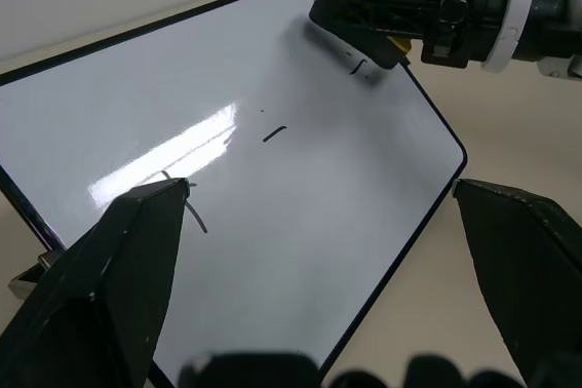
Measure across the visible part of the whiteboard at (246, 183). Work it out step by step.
Real span ≈ 19.5 cm
Opposite edges: (128, 32), (355, 323)
Apparent span = √((355 − 128)² + (323 − 32)²) = 369 px
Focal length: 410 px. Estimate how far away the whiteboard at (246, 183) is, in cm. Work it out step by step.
Distance from the camera = focal length × real span / apparent span = 410 × 19.5 / 369 = 21.7 cm
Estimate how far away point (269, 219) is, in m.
0.213
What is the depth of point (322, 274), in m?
0.218
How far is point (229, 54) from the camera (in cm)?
23.6
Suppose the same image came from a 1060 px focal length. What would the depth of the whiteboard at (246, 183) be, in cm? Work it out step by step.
Distance from the camera = focal length × real span / apparent span = 1060 × 19.5 / 369 = 56.0 cm
